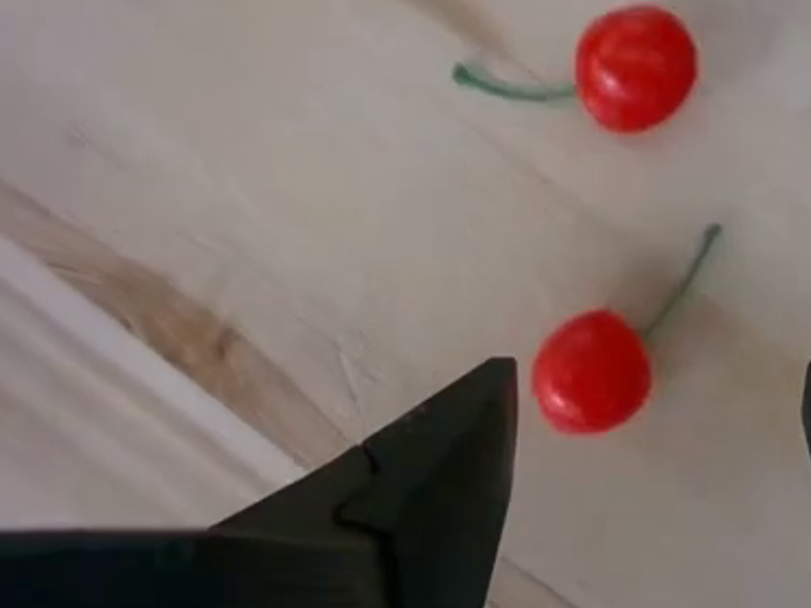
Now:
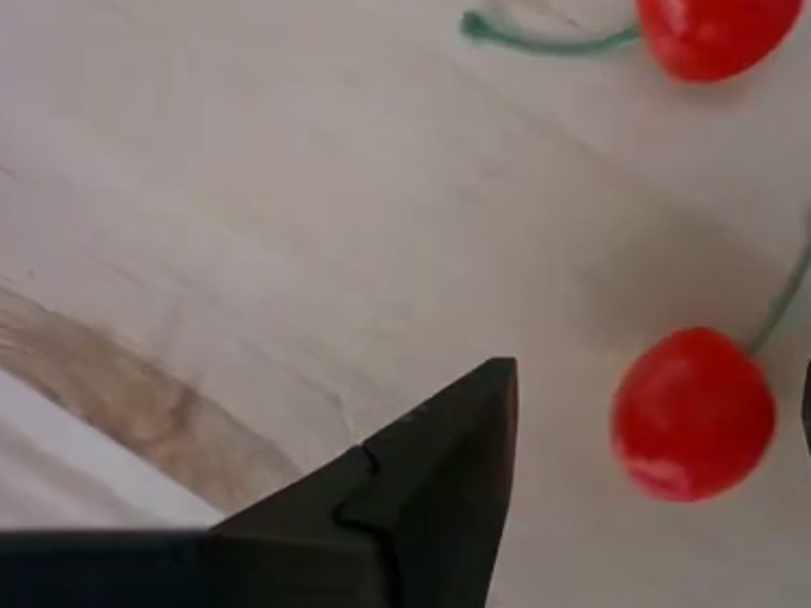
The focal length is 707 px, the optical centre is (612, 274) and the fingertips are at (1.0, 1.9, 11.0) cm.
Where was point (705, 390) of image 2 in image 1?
[601, 354]
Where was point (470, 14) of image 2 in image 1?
[458, 65]
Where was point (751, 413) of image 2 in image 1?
[636, 373]
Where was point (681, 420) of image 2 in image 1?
[582, 375]
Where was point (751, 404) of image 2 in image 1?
[636, 367]
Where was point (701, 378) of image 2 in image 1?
[599, 346]
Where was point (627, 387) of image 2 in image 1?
[544, 349]
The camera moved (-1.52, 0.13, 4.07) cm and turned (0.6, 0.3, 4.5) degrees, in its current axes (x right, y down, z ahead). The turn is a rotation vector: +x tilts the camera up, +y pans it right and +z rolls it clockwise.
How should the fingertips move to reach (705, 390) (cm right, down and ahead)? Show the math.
Same point in image 1: (601, 354)
Lens distortion: small
With the camera's turn undone = (601, 354) rotated by (-0.6, -0.3, -4.5) degrees = (604, 362)
Parallax in x = 604 - 705 = -101 px
Pixels from centre = 604 - 612 = -8 px
Depth = (focal length * move right - pixels from centre * move ahead) / parallax = (707 * (-1.52) - (-8) * 4.07) / (-101) = (-1074.64 - (-32.56)) / (-101) = -1042.08 / (-101) = 10.3 cm
Right of the camera = (x - centre x) * depth / focal length = (705 - 612) * 10.3 / 707 = 1.4 cm
Down from the camera = (y - centre y) * depth / focal length = (390 - 274) * 10.3 / 707 = 1.7 cm
From the fingertips = (right, down, depth) - fingertips = (1.4, 1.7, 10.3) - (1.0, 1.9, 11.0) = (0.4, -0.2, -0.7) cm
Between the fingers? yes
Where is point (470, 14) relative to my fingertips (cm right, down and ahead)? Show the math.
Same point in image 1: (458, 65)
Lens distortion: small
With the camera's turn undone = (458, 65) rotated by (-0.6, -0.3, -4.5) degrees = (439, 86)
Parallax in y = 86 - 14 = 72 px
Pixels from centre = 86 - 274 = -188 px
Depth = (focal length * move down - pixels from centre * move ahead) / parallax = (707 * 0.13 - (-188) * 4.07) / 72 = (91.91 - (-765.16)) / 72 = 857.07 / 72 = 11.9 cm
Right of the camera = (x - centre x) * depth / focal length = (470 - 612) * 11.9 / 707 = -2.4 cm
Down from the camera = (y - centre y) * depth / focal length = (14 - 274) * 11.9 / 707 = -4.4 cm
From the fingertips = (right, down, depth) - fingertips = (-2.4, -4.4, 11.9) - (1.0, 1.9, 11.0) = (-3.4, -6.3, 0.9) cm
Between the fingers? no
